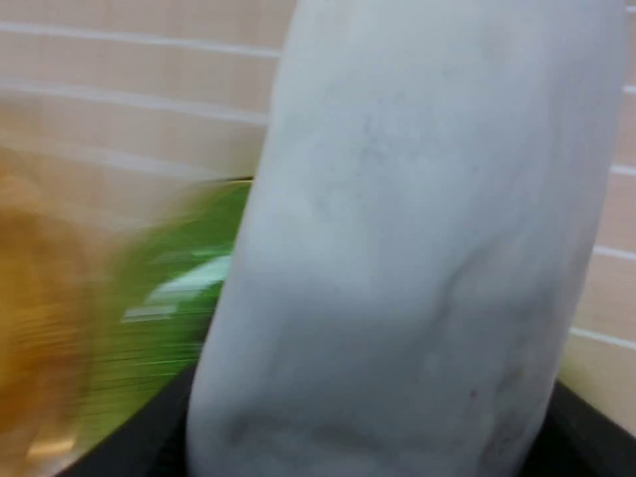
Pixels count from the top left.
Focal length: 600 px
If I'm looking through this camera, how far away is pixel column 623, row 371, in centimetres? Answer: Approximately 27 cm
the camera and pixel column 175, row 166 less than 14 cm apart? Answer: No
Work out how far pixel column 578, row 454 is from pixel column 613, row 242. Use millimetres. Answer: Approximately 219 mm
